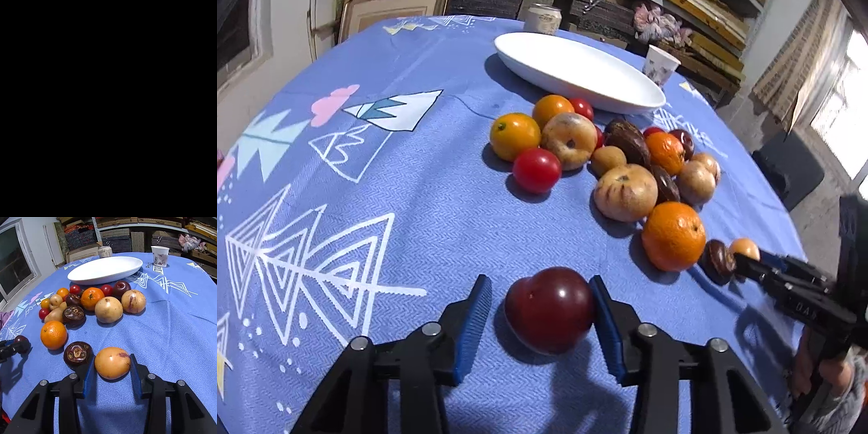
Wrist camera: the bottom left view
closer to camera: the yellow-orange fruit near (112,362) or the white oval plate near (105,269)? The yellow-orange fruit.
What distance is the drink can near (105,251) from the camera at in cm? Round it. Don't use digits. Thirty-eight centimetres.
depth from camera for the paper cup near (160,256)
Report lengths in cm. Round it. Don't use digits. Twenty-eight centimetres.
